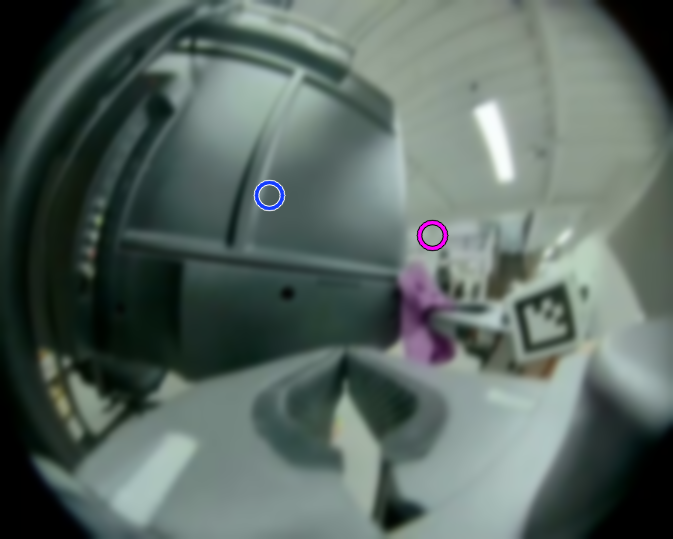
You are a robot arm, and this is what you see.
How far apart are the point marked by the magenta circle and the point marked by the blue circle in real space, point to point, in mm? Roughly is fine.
about 3942 millimeters
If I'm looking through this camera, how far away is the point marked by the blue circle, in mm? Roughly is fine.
about 157 millimeters
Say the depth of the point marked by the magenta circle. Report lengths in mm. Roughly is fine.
about 3297 millimeters
